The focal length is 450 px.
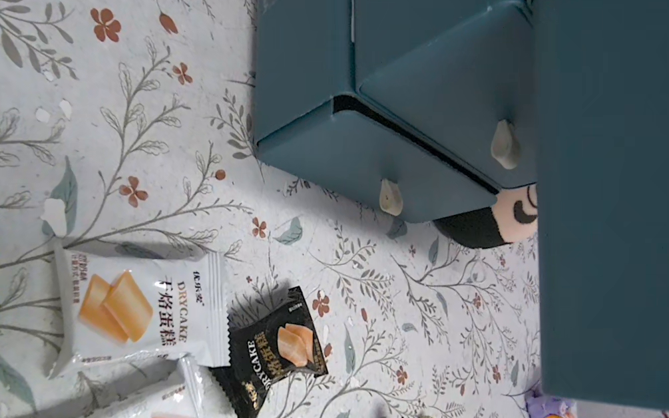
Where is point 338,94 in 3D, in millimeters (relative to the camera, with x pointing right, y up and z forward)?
(-1, 52, 236)

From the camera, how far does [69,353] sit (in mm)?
156

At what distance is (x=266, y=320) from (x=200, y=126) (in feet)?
0.357

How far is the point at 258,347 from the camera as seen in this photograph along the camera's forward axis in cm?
23.1

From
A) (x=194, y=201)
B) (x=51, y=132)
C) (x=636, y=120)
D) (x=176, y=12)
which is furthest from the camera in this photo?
(x=176, y=12)

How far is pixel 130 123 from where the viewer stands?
215mm

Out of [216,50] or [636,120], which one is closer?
[636,120]

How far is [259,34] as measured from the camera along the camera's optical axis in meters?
0.297

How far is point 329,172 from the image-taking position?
0.960 ft

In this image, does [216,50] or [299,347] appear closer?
[299,347]

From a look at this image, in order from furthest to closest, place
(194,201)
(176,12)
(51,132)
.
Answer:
(176,12) → (194,201) → (51,132)

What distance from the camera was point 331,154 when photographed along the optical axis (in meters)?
0.270

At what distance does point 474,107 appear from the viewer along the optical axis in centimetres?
24.3

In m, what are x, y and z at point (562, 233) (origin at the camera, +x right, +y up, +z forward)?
(0.074, -0.009, 0.167)

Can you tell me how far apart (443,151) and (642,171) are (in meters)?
0.133

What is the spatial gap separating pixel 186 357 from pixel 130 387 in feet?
0.093

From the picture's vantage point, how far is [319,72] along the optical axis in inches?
9.79

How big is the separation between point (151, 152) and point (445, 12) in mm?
145

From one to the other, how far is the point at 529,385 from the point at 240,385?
0.449 metres

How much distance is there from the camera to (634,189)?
158 mm

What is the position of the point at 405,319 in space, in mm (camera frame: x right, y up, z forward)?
(54, -85, 368)

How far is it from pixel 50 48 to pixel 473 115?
20.4 centimetres

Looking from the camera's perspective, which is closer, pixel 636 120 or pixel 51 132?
pixel 636 120
